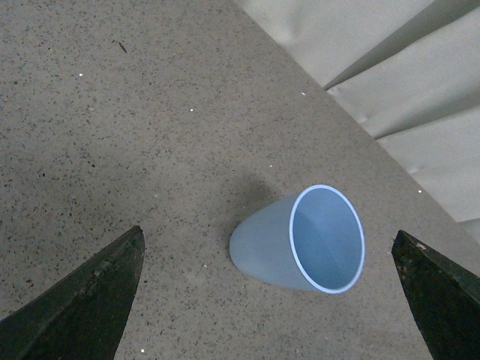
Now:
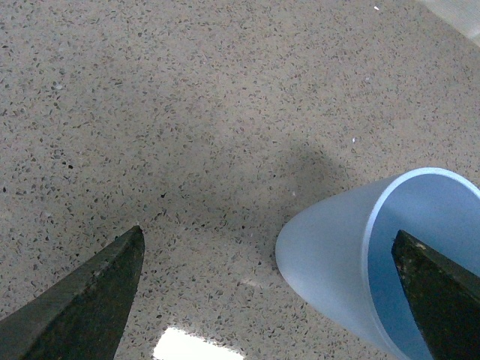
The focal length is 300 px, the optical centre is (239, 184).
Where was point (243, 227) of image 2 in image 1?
[208, 225]
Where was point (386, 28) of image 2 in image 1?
[309, 107]
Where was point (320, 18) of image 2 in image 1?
[268, 93]
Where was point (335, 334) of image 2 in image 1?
[265, 309]
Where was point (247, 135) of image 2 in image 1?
[215, 163]
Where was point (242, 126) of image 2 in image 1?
[213, 156]
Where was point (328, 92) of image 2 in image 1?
[270, 142]
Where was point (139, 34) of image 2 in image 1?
[149, 83]
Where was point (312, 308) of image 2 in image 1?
[251, 288]
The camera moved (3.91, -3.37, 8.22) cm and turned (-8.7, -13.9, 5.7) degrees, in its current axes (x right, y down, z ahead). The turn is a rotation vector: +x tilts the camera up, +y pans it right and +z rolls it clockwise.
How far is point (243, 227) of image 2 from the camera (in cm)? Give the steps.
Match in image 1: (208, 225)
Lens distortion: small
Without the rotation = (208, 225) rotated by (8.7, 13.9, -5.7) degrees = (283, 178)
Parallax in y = 178 - 227 = -49 px
Pixels from centre = 178 - 184 = -6 px
Depth = (focal length × move down - pixels from centre × move ahead) / parallax = (300 × (-3.37) - (-6) × 8.22) / (-49) = (-1011 - (-49.32)) / (-49) = -961.68 / (-49) = 19.6 cm
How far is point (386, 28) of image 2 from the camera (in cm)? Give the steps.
Match in image 1: (309, 107)
Lens distortion: small
Without the rotation = (309, 107) rotated by (8.7, 13.9, -5.7) degrees = (387, 34)
Parallax in y = 34 - 28 = 6 px, too small to triangulate
Depth ≈ 28.1 cm
